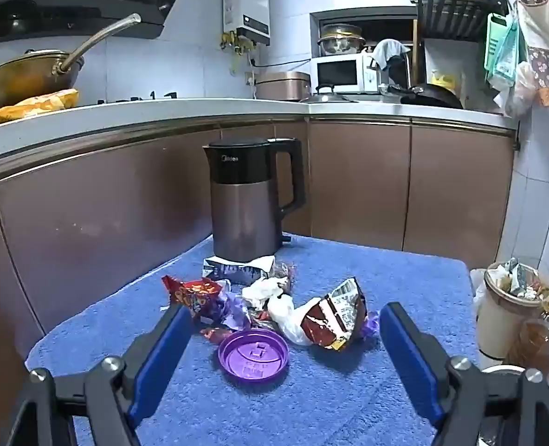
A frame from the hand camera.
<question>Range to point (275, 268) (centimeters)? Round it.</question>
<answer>about 48 centimeters</answer>
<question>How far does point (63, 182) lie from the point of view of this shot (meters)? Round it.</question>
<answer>about 0.37 meters</answer>
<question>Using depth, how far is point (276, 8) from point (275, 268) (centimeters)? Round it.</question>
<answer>about 188 centimeters</answer>
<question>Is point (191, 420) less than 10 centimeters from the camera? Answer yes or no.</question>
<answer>no</answer>
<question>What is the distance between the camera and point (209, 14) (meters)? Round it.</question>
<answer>about 1.25 meters</answer>
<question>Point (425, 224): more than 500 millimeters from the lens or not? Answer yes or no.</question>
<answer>yes</answer>
